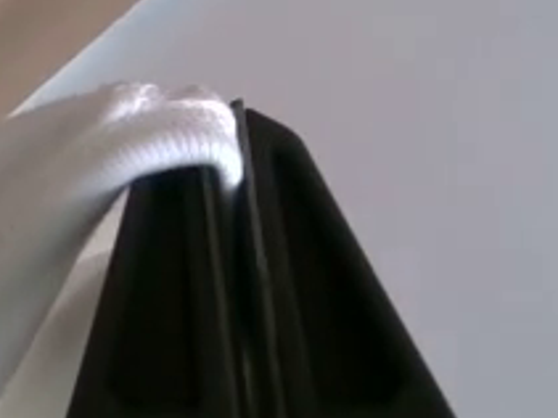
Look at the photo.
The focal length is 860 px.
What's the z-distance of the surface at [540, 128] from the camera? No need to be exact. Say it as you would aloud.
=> seventy-one centimetres
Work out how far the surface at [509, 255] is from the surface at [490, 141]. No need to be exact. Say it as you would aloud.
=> nine centimetres
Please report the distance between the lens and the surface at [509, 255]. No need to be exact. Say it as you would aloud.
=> seventy centimetres
